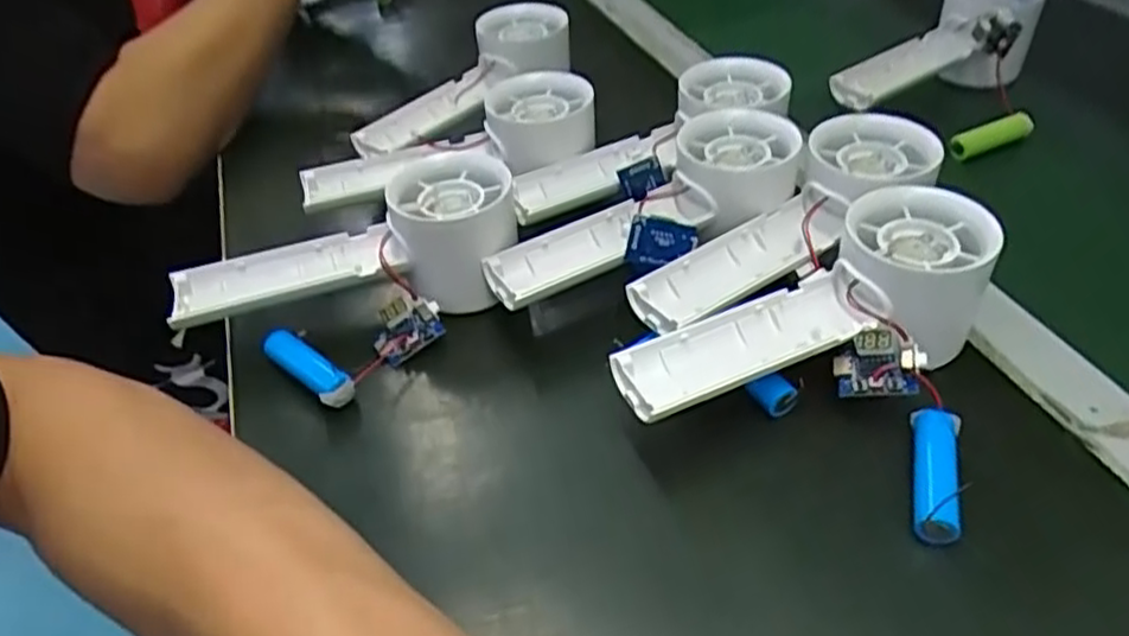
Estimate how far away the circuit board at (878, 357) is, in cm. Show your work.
Edges: (833, 376), (914, 376)
True size ≈ 3.1 cm
Size in pixels = 914 − 833 = 81 px
Focal length ≈ 810 px
Distance = focal length × true size / size in pixels = 810 × 3.1 / 81 = 31.0 cm
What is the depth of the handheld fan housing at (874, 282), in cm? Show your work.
Edges: (649, 423), (989, 209)
True size ≈ 15.7 cm
Size in pixels = √((989 − 649)² + (423 − 209)²) = 402 px
Distance = focal length × true size / size in pixels = 810 × 15.7 / 402 = 31.6 cm
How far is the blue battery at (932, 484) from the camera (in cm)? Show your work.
Edges: (935, 408), (937, 545)
True size ≈ 4.9 cm
Size in pixels = √((937 − 935)² + (545 − 408)²) = 137 px
Distance = focal length × true size / size in pixels = 810 × 4.9 / 137 = 29.0 cm
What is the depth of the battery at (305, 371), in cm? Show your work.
Edges: (269, 334), (350, 401)
True size ≈ 4.5 cm
Size in pixels = √((350 − 269)² + (401 − 334)²) = 105 px
Distance = focal length × true size / size in pixels = 810 × 4.5 / 105 = 34.7 cm
